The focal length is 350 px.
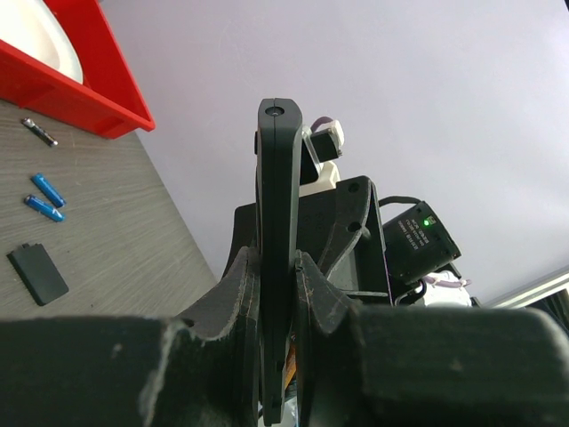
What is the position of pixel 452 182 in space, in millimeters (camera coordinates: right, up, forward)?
(370, 72, 765)

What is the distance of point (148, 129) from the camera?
0.588m

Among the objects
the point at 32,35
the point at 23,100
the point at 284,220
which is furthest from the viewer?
the point at 32,35

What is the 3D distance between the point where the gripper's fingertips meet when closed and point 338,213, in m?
0.079

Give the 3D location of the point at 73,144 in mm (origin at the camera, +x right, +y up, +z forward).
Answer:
(-299, 100, 488)

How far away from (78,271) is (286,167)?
0.368 m

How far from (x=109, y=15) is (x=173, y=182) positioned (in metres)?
0.370

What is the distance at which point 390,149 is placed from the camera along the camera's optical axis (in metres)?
0.757

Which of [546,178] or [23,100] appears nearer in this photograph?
[23,100]

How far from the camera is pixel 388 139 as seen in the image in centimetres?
75.4

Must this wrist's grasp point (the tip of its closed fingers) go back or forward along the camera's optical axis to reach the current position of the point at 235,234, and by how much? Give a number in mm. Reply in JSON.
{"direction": "forward", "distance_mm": 100}

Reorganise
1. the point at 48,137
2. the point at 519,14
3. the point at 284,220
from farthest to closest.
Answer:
1. the point at 519,14
2. the point at 48,137
3. the point at 284,220

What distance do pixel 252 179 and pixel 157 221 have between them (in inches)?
8.79

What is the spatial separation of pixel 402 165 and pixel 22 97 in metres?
0.667

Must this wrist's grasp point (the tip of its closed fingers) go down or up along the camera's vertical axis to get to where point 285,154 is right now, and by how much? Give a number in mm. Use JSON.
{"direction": "up", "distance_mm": 36}

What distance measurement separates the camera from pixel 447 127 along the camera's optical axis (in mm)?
750

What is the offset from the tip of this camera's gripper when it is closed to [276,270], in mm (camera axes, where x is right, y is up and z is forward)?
(1, -1, -30)

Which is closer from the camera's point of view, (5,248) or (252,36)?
(5,248)

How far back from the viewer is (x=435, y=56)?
0.730 meters

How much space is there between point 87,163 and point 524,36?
0.870m

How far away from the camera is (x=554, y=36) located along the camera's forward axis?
28.44 inches

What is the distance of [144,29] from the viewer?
0.724 metres

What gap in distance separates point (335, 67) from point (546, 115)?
46.6cm

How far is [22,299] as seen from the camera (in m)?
0.302

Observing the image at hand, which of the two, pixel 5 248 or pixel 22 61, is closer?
pixel 5 248

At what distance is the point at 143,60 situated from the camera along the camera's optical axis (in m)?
0.730

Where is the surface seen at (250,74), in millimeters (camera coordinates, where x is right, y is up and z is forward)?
(-74, 298, 734)
